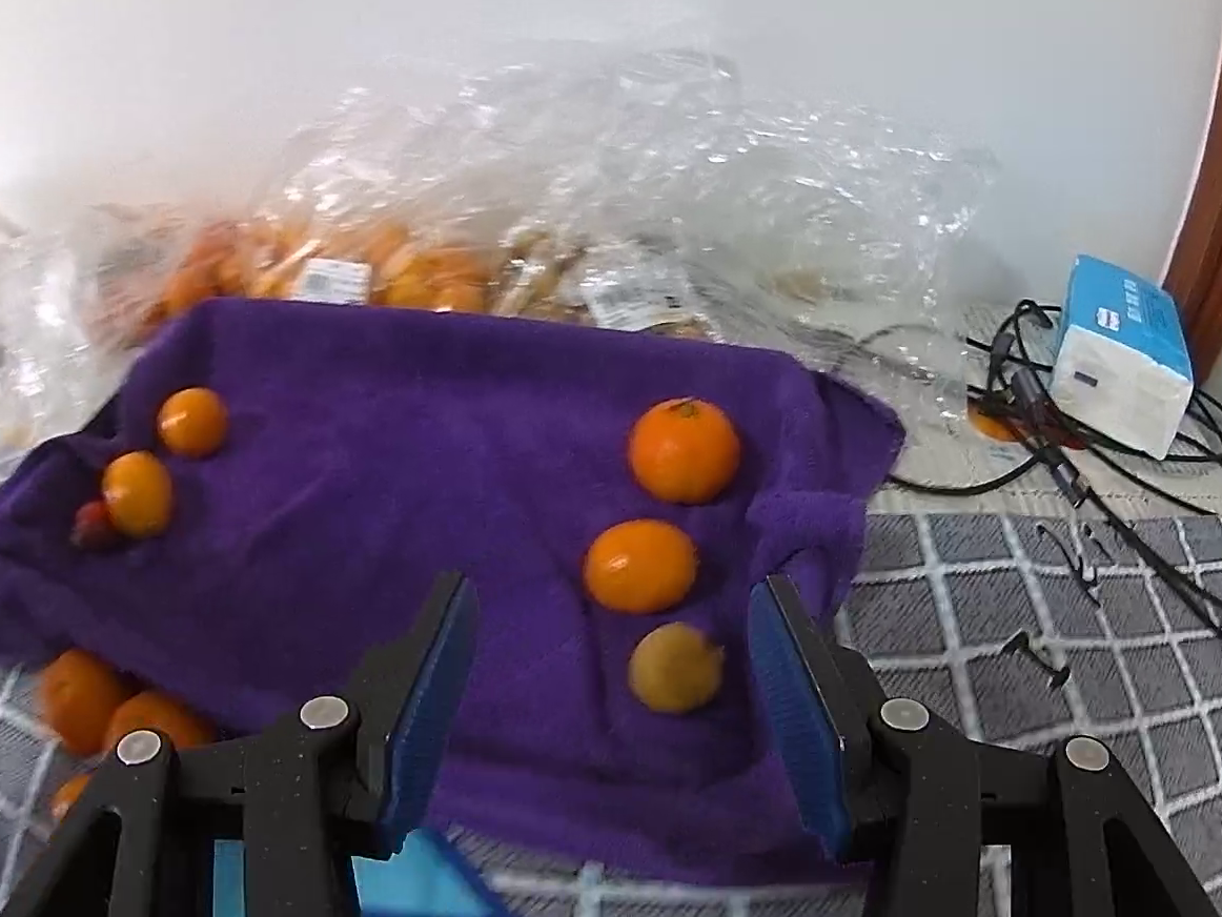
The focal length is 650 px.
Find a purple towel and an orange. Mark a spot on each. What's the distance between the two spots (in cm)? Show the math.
Purple towel: at (396, 445), depth ≈ 28.0 cm
Orange: at (683, 445), depth ≈ 24.3 cm
Gap in the image plane ≈ 12.3 cm
Depth gap = 28.0 − 24.3 = 3.7 cm
Distance = √(gap in the image plane² + depth gap²) = √(12.3² + 3.7²) = 12.8 cm
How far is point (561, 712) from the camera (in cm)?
18.8
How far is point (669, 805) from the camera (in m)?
0.14
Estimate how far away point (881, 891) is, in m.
0.05
